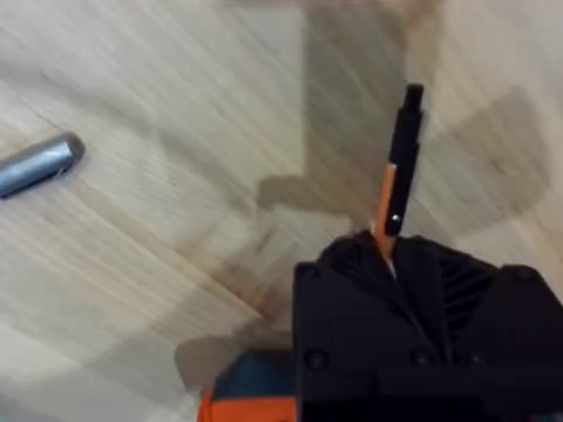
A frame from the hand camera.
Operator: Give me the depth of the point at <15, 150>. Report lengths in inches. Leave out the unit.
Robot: 7.1
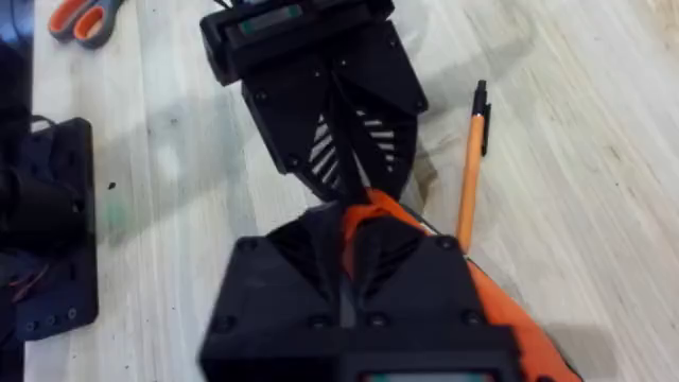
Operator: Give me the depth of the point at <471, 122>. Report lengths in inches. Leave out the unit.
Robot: 12.2
